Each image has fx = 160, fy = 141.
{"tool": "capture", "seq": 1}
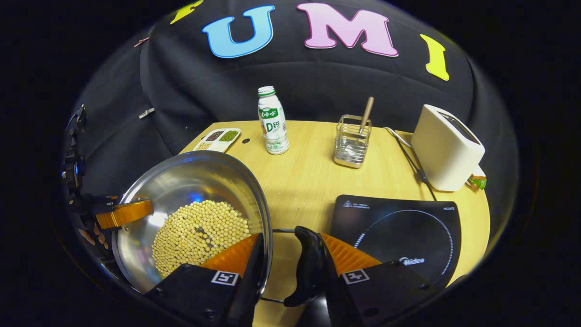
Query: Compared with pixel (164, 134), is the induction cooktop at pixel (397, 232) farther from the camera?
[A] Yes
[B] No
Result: [B]
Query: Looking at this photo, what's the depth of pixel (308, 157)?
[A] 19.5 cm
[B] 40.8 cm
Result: [B]
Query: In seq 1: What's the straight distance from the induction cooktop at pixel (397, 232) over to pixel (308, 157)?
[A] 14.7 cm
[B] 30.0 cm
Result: [B]
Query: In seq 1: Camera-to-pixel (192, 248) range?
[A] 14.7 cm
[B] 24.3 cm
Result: [A]
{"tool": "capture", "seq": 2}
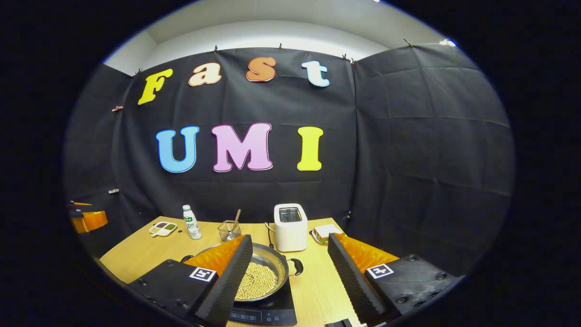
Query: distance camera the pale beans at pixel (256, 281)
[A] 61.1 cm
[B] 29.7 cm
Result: [B]
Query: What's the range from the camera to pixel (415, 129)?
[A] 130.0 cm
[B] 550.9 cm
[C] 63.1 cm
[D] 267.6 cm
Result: [C]
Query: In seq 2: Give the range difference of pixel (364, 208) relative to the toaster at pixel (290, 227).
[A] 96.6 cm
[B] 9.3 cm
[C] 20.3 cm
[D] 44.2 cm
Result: [D]
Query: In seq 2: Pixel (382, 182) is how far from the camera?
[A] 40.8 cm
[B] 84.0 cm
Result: [B]
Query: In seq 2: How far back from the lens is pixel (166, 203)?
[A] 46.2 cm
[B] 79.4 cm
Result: [B]
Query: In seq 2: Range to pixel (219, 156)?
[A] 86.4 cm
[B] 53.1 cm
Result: [A]
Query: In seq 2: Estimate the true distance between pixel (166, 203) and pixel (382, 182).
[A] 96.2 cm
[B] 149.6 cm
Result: [B]
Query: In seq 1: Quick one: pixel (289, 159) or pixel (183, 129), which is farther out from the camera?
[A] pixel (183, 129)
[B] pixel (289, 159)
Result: [A]
